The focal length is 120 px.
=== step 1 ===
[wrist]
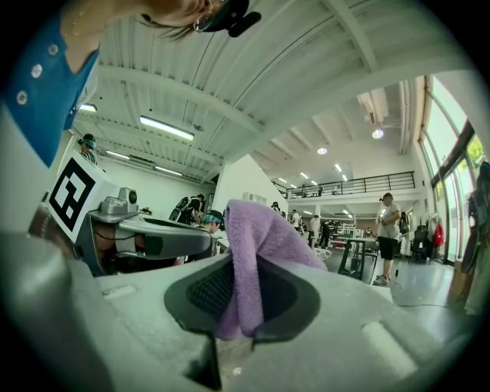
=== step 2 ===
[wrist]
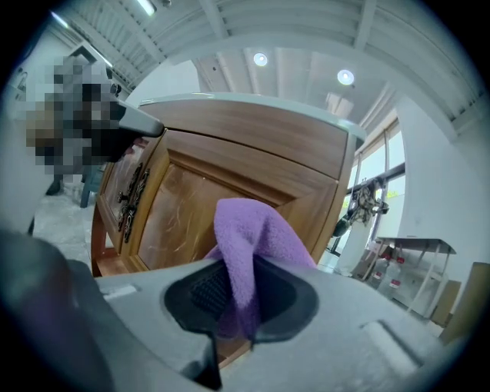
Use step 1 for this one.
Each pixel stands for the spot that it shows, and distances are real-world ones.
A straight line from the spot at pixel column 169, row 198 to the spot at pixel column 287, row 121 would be 5.47m long.
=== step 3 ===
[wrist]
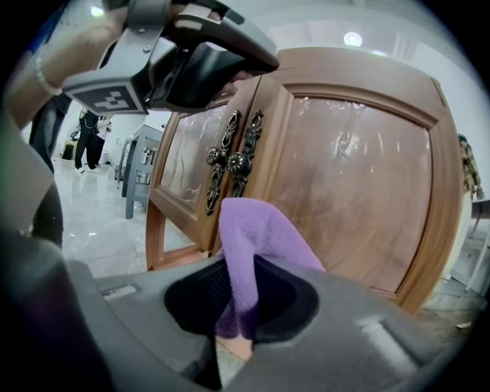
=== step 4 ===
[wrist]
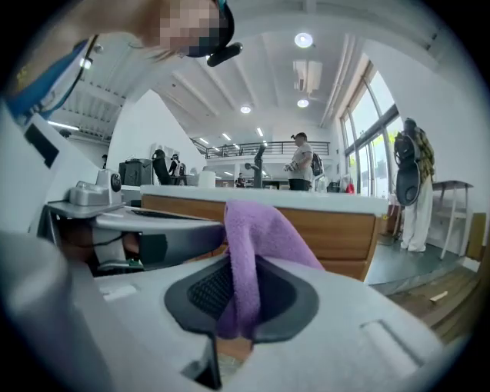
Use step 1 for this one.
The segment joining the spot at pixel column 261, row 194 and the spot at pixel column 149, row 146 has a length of 4.76m.
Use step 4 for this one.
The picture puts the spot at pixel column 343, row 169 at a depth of 4.19m.
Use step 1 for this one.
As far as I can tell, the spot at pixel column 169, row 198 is 4.87m from the camera.
